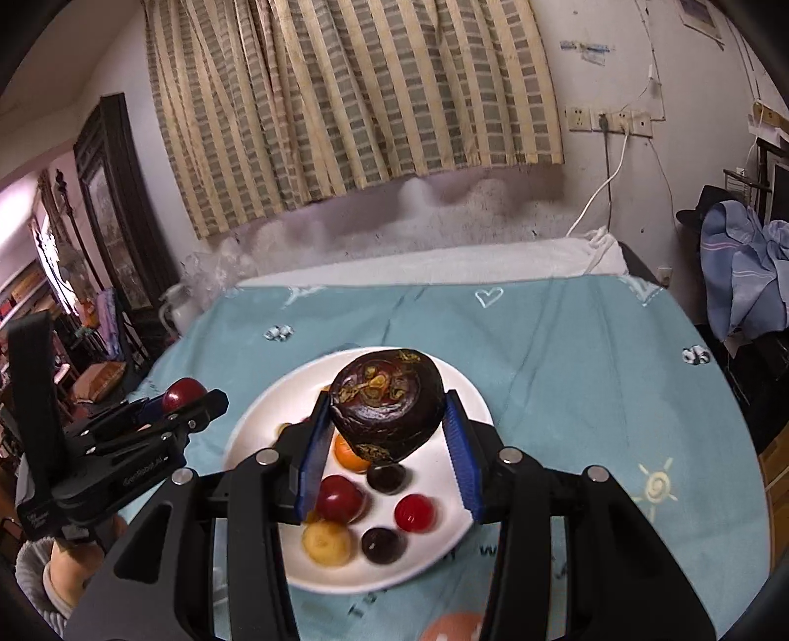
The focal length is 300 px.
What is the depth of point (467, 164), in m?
0.801
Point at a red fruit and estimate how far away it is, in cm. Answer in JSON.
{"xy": [414, 513], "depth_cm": 18.2}
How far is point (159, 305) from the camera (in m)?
1.244
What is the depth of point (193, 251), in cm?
128.6
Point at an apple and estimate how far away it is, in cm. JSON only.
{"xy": [184, 392], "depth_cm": 17.3}
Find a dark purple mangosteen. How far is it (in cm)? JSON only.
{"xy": [387, 409], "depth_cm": 10.2}
